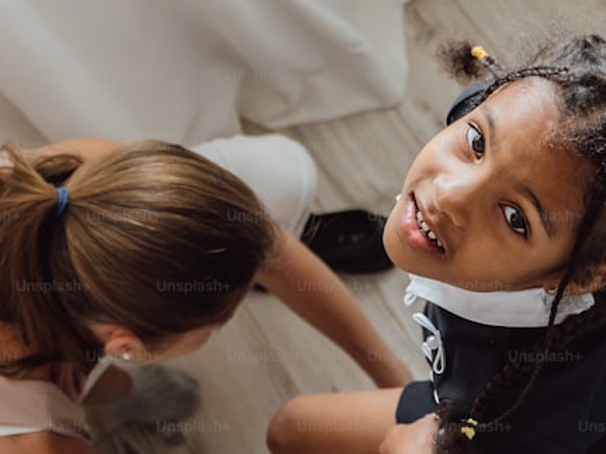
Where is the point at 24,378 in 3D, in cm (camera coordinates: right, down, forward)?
(-27, 15, 108)

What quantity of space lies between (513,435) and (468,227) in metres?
0.22

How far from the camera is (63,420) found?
3.67 ft

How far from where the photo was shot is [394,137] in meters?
1.68

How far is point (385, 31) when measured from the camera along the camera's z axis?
1718 mm

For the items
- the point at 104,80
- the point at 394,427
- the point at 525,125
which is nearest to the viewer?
the point at 525,125

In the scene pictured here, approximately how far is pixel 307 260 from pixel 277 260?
0.07 meters

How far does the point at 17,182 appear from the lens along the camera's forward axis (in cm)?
100

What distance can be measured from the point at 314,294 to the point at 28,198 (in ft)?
1.54

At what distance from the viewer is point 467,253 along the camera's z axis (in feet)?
2.93

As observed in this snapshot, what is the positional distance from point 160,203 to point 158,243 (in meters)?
0.04

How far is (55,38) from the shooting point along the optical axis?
1395 millimetres

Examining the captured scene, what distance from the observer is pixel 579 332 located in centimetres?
97

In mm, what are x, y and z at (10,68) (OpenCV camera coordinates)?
(-367, -199, 1372)

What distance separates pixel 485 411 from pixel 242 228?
0.27 meters

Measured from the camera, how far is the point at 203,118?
1675 millimetres

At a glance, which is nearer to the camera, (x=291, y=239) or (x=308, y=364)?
(x=291, y=239)

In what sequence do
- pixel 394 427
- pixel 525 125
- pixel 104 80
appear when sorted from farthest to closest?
pixel 104 80 > pixel 394 427 > pixel 525 125

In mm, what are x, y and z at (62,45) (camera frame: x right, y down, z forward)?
(-310, -234, 1410)

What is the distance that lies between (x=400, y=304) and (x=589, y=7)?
543mm

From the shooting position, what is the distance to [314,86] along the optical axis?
1.70 m

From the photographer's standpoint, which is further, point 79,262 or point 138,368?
point 138,368

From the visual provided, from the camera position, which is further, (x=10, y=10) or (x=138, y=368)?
(x=138, y=368)
